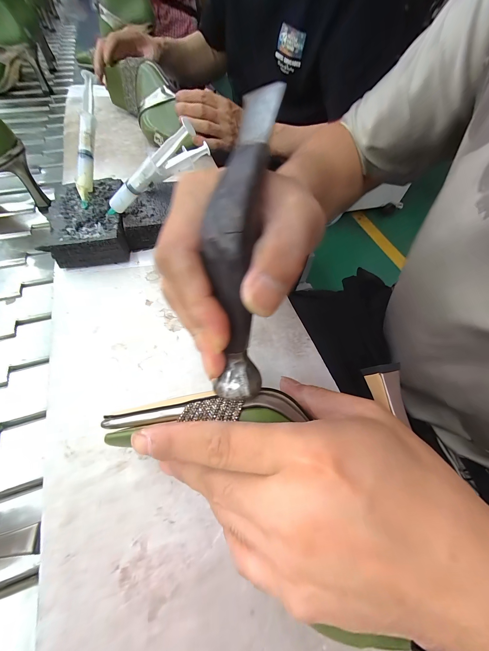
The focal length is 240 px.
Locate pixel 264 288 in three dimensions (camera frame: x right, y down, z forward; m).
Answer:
(0.008, -0.016, 0.103)

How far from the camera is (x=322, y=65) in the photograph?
1.494 feet

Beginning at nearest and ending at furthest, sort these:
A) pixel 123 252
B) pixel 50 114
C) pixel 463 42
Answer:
pixel 463 42, pixel 123 252, pixel 50 114

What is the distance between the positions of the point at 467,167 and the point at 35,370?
442 mm

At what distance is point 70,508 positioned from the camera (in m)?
0.171

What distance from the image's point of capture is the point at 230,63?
0.647 meters

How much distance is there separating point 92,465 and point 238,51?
946 millimetres

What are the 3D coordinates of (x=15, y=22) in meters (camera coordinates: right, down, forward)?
(-0.534, -0.706, 0.560)

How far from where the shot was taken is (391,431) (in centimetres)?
11.7

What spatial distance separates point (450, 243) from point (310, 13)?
0.570 meters

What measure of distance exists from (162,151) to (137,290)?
5.55 inches

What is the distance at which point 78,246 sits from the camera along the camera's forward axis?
260 millimetres

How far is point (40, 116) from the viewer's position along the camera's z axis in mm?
611

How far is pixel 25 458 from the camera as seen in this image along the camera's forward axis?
0.231 metres

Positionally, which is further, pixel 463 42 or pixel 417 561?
pixel 463 42

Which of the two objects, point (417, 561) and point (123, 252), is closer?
point (417, 561)

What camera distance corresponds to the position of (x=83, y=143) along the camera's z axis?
28.3cm

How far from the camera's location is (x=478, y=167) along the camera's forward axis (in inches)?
6.55

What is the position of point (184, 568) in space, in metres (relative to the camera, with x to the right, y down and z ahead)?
(-0.040, 0.161, 0.160)

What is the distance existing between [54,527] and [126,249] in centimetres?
25.5

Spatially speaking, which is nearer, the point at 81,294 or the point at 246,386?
the point at 246,386

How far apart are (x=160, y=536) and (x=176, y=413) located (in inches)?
4.01

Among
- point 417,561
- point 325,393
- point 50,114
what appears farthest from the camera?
point 50,114
